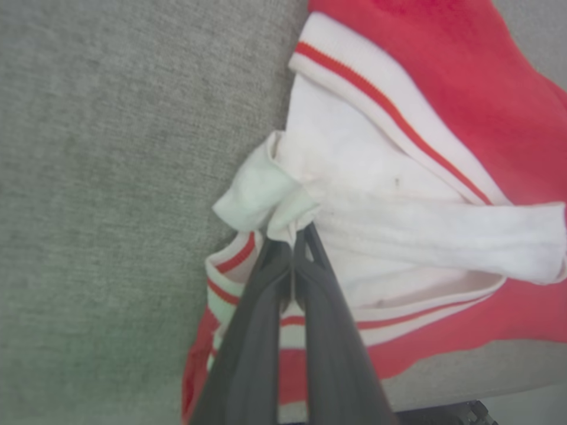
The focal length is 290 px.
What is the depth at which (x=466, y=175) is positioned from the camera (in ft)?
0.40

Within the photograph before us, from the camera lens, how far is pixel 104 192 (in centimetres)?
8.8

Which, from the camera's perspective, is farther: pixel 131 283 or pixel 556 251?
pixel 556 251

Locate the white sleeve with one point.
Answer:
[400,225]

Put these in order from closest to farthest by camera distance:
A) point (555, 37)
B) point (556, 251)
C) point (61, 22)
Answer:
point (61, 22)
point (556, 251)
point (555, 37)

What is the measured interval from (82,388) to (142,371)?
17mm

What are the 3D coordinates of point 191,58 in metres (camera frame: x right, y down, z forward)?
(-0.029, -0.048, 0.090)

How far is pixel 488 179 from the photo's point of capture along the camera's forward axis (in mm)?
128

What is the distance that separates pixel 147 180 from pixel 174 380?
6.9cm

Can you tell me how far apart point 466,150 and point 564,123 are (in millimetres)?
71

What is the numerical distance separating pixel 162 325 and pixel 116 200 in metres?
0.04

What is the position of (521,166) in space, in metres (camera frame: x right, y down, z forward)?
(0.125, -0.024, 0.140)

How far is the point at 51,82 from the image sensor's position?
7.9 centimetres

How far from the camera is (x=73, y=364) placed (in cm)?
8.9

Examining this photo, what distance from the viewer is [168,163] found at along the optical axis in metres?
0.09

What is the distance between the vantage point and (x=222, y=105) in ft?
0.31

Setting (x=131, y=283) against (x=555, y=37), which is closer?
(x=131, y=283)

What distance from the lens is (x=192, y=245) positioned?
99mm
